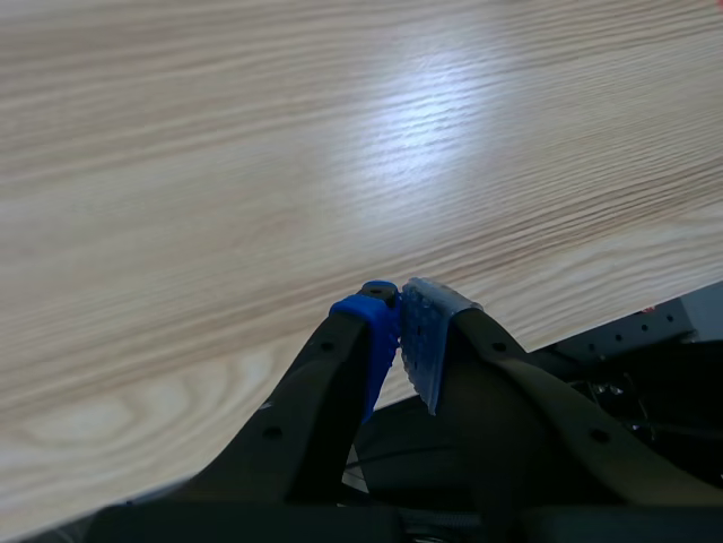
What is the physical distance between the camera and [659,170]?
0.21 meters

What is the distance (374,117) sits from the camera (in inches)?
7.81

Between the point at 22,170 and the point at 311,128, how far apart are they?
0.384 ft

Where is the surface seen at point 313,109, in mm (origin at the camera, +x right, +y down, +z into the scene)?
(-23, -76, 196)

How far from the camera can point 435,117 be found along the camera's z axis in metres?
0.20

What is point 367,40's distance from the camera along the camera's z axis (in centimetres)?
20.7

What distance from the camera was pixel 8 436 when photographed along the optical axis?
0.15 meters

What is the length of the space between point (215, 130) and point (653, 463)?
18.7 centimetres

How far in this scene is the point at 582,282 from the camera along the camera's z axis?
7.55 inches

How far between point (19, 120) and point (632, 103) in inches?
10.87

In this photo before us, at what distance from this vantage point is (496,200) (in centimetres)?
19.6

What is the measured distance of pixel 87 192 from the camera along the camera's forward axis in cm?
17.6

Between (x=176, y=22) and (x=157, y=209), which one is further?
(x=176, y=22)

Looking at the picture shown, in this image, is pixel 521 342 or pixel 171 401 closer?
pixel 171 401

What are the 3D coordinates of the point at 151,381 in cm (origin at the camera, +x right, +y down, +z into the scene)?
(-7.9, 3.7, 16.3)

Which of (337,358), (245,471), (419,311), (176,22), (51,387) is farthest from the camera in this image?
(176,22)

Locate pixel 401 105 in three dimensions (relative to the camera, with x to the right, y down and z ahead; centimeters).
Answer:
(1.6, -8.0, 20.1)

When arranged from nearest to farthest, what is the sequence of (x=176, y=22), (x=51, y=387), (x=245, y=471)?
(x=245, y=471)
(x=51, y=387)
(x=176, y=22)

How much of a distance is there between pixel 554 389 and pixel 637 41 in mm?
233

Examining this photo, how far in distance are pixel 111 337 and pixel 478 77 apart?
0.20m

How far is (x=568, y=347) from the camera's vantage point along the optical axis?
0.41m

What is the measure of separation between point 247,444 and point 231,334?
110 millimetres

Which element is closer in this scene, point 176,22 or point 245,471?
point 245,471
